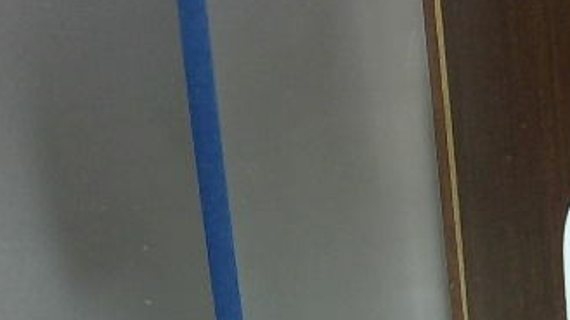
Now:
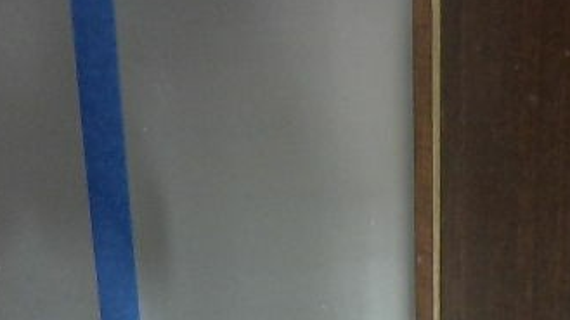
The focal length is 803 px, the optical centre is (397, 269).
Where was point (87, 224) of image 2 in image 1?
[207, 269]
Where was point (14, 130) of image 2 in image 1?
[157, 207]
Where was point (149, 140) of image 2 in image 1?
[247, 208]
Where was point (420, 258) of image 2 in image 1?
[451, 283]
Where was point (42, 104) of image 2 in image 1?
[174, 189]
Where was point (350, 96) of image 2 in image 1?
[390, 165]
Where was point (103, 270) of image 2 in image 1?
[218, 302]
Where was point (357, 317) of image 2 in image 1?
out of view
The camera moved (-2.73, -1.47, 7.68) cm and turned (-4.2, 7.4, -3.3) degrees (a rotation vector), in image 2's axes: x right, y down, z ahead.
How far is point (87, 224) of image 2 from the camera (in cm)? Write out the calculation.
Same point in image 1: (207, 269)
Lens distortion: small
With the camera's turn undone = (207, 269) rotated by (4.2, -7.4, 3.3) degrees = (95, 194)
Disparity in y = 194 - 224 = -30 px
Pixels from centre = 194 - 269 = -75 px
Depth = (focal length * move down - pixels from centre * move ahead) / disparity = (803 * (-1.47) - (-75) * 7.68) / (-30) = (-1180.41 - (-576)) / (-30) = -604.41 / (-30) = 20.1 cm
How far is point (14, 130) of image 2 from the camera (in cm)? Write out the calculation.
Same point in image 1: (157, 207)
Lens distortion: small
With the camera's turn undone = (157, 207) rotated by (4.2, -7.4, 3.3) degrees = (42, 125)
Disparity in x = 42 - 14 = 28 px
Pixels from centre = 42 - 397 = -355 px
Depth = (focal length * move right - pixels from centre * move ahead) / disparity = (803 * (-2.73) - (-355) * 7.68) / 28 = (-2192.19 - (-2726.4)) / 28 = 534.21 / 28 = 19.1 cm
